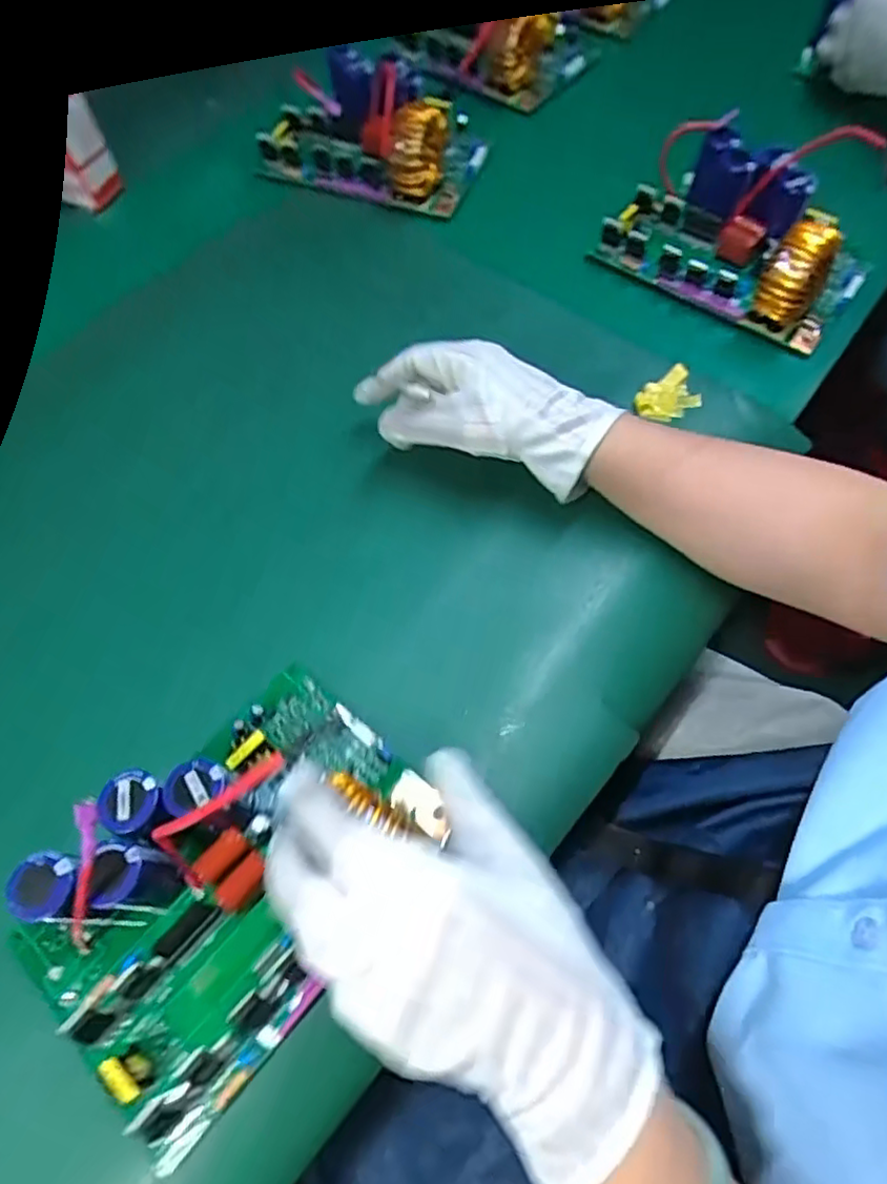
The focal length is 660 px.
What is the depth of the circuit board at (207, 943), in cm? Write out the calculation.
Endpoints: (372, 729), (74, 1044)
True size ≈ 20.9 cm
Apparent size = √((372 − 74)² + (1044 − 729)²) = 434 px
Distance from the camera = focal length × true size ÷ apparent size = 660 × 20.9 ÷ 434 = 31.8 cm
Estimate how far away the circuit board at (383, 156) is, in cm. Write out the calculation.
Endpoints: (281, 107), (488, 158)
True size ≈ 19.1 cm
Apparent size = √((488 − 281)² + (158 − 107)²) = 213 px
Distance from the camera = focal length × true size ÷ apparent size = 660 × 19.1 ÷ 213 = 59.2 cm
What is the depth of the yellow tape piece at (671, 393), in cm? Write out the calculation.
Endpoints: (633, 407), (689, 373)
True size ≈ 4.9 cm
Apparent size = √((689 − 633)² + (407 − 373)²) = 66 px
Distance from the camera = focal length × true size ÷ apparent size = 660 × 4.9 ÷ 66 = 49.0 cm
